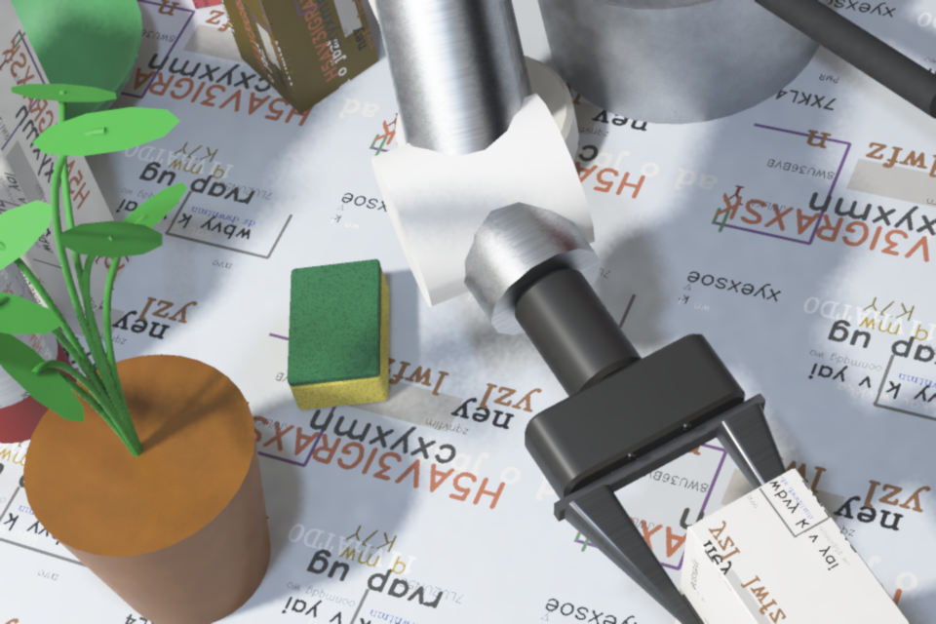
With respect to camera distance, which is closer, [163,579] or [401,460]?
[163,579]

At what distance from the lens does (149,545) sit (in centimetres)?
128.7

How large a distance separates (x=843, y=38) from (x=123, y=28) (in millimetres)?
537

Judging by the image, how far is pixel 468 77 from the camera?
127.1 centimetres

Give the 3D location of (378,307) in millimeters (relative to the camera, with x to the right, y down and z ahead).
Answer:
(-56, -3, 1469)

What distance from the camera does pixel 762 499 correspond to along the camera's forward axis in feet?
3.715

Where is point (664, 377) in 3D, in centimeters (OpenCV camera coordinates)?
(10.3, 3.5, 123.1)

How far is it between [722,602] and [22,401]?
53.0 centimetres

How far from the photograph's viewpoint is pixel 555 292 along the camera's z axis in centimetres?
125.6

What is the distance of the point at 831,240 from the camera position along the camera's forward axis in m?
1.481

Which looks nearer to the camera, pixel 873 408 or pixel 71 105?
pixel 873 408

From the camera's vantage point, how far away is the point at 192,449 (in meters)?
1.319

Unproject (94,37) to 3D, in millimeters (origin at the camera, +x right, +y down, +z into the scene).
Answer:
(-269, -198, 1685)

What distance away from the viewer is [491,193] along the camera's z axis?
1268 millimetres

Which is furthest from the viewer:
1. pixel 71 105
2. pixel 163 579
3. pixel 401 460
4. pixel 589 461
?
pixel 71 105

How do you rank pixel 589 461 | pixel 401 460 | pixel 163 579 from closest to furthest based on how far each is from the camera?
pixel 589 461 < pixel 163 579 < pixel 401 460

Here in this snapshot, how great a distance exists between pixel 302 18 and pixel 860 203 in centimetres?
38.9

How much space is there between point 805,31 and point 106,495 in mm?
509

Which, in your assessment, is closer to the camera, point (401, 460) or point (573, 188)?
point (573, 188)

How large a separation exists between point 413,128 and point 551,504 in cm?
25.7

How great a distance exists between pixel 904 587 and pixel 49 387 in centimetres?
49.4

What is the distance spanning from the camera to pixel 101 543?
4.241 feet

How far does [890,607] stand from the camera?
1.102m
